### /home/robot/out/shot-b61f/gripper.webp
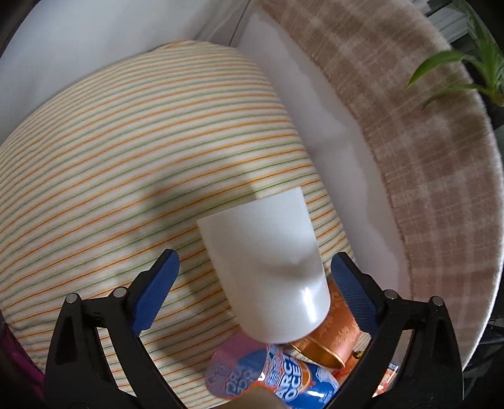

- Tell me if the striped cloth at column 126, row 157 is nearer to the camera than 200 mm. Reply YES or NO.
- YES
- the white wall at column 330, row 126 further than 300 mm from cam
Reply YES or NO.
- NO
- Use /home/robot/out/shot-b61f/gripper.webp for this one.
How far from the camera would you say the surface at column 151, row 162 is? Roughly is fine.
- Approx. 123 mm
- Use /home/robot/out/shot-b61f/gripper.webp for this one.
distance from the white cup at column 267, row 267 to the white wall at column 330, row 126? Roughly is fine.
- Approx. 167 mm
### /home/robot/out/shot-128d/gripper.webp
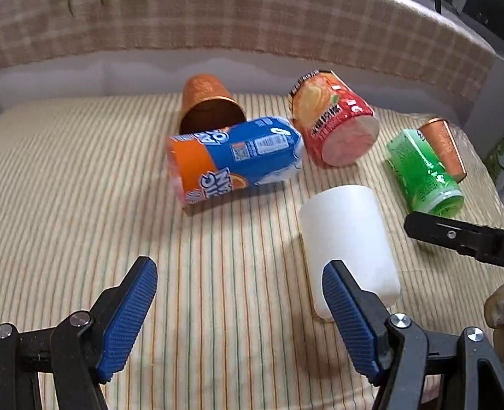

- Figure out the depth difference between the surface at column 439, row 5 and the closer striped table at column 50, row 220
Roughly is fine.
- Approx. 99 mm
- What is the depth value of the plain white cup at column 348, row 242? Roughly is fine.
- Approx. 196 mm
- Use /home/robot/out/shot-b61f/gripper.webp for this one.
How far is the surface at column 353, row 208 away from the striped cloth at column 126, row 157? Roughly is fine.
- Approx. 229 mm
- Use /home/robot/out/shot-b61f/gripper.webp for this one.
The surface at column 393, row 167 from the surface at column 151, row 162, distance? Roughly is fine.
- Approx. 201 mm
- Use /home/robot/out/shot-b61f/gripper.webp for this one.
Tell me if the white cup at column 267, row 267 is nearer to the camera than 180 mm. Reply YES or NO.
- YES
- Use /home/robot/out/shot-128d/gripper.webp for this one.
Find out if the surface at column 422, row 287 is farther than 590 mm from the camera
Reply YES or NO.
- NO
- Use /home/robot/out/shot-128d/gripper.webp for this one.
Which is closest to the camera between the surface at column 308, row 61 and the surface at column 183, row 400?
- The surface at column 183, row 400
